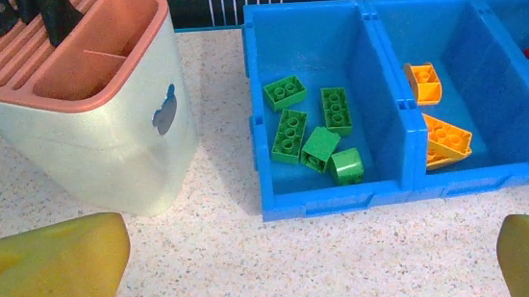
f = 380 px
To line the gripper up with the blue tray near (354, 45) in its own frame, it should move 5.6 cm to the right and 9.2 cm down.
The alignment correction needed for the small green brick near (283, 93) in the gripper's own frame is 3.8 cm to the left and 14.6 cm down.
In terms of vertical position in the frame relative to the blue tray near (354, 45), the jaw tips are further down.
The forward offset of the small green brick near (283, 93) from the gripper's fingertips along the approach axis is 37.2 cm.
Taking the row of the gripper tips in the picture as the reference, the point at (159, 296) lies below it.
